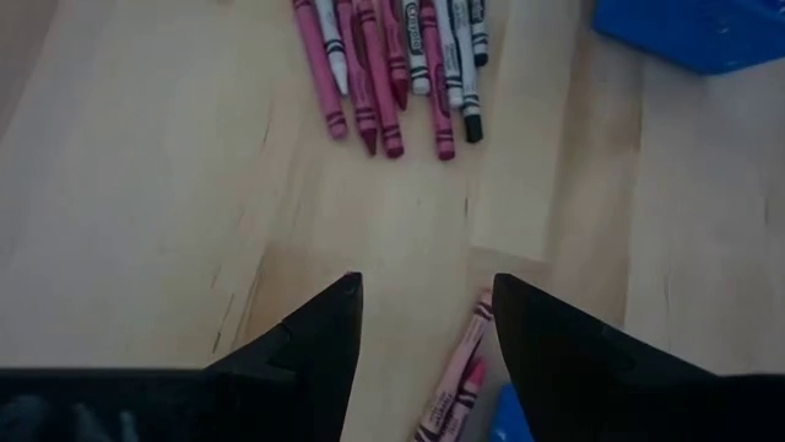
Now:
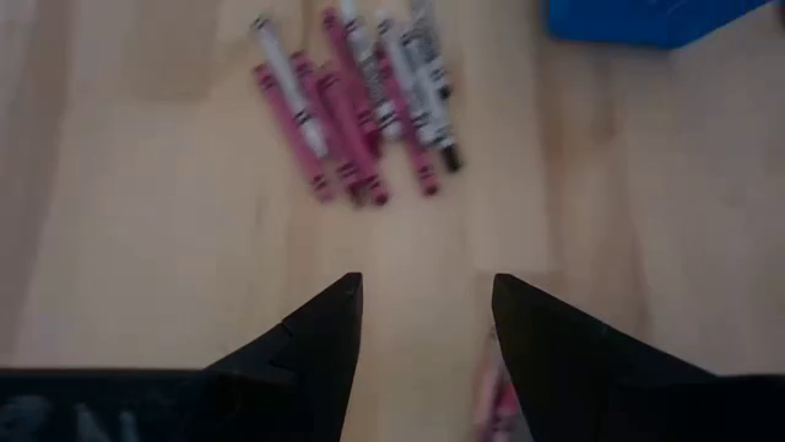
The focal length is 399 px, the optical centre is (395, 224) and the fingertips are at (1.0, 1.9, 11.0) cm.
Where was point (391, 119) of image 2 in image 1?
[422, 73]
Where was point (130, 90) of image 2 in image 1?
out of view
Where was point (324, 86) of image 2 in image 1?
[362, 20]
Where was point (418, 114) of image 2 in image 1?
[451, 74]
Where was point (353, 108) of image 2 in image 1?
[387, 51]
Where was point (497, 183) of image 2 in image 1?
[511, 164]
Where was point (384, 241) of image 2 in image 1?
[389, 200]
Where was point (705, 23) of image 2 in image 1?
[751, 55]
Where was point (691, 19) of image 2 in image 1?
[739, 46]
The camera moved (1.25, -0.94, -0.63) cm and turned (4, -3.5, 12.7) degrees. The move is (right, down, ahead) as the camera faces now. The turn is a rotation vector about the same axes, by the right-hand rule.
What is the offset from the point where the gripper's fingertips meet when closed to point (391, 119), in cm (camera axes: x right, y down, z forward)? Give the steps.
In image 1: (422, 73)
Lens distortion: small
Without the rotation = (422, 73) rotated by (-4, 3.5, -12.7) degrees = (415, 99)
Disparity in x = 415 - 391 = 24 px
Pixels from centre = 415 - 395 = 20 px
Depth = (focal length · move right - pixels from centre · move ahead) / disparity = (399 · 1.25 - 20 · (-0.63)) / 24 = (498.75 - (-12.6)) / 24 = 511.35 / 24 = 21.3 cm
Right of the camera = (x - centre x) · depth / focal length = (391 - 395) · 21.3 / 399 = -0.2 cm
Down from the camera = (y - centre y) · depth / focal length = (119 - 224) · 21.3 / 399 = -5.6 cm
Offset = (right, down, depth) - fingertips = (-0.2, -5.6, 21.3) - (1.0, 1.9, 11.0) = (-1.2, -7.5, 10.3) cm
If I closed now, would that point be between the fingertips? no
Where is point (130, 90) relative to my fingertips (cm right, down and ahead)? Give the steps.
In image 1: out of view, so can't triangulate
Depth ≈ 20.2 cm
Right of the camera ≈ -13.6 cm
Down from the camera ≈ -6.9 cm
Offset = (right, down, depth) - fingertips = (-13.6, -6.9, 20.2) - (1.0, 1.9, 11.0) = (-14.6, -8.8, 9.2) cm
If I closed now, would that point be between the fingertips? no
